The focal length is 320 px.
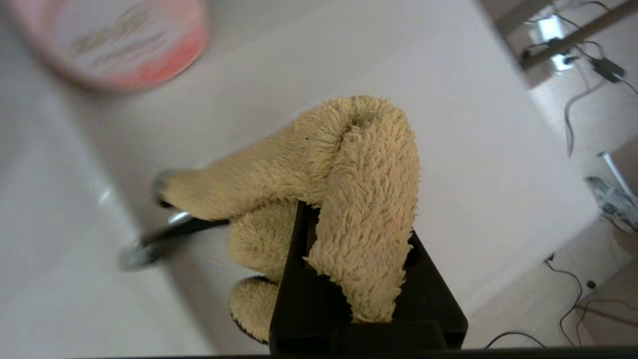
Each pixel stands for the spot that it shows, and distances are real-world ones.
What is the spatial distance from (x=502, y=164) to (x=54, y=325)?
0.460 m

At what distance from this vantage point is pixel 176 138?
0.281 meters

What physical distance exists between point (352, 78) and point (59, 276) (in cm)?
33.2

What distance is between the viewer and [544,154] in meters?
0.330

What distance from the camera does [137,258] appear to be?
0.282 meters

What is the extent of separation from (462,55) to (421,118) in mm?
81

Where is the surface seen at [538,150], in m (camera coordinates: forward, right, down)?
(0.330, 0.226, -0.031)

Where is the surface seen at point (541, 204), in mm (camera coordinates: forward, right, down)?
(325, 226, 24)

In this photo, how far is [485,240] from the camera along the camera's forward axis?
315mm

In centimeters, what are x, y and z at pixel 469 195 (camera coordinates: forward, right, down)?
(31.6, 14.7, 1.4)

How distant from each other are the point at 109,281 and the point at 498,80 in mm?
425

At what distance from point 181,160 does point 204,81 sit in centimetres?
7.4

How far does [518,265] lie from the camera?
0.315 meters

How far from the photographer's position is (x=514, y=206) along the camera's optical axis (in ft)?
1.053

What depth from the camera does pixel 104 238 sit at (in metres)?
0.285

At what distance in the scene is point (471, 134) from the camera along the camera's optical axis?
0.321 metres

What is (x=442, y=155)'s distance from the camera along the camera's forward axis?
31.5 cm

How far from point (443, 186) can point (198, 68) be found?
0.255 metres
